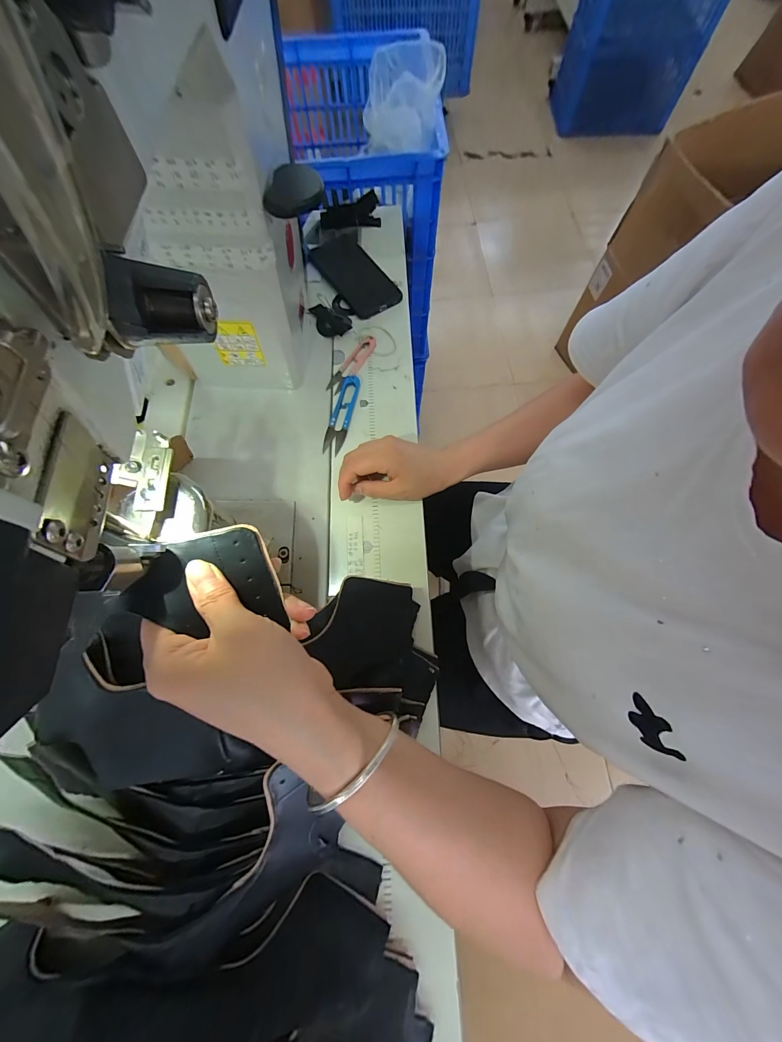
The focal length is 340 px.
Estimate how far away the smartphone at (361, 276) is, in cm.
51.0
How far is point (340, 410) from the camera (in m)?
0.439
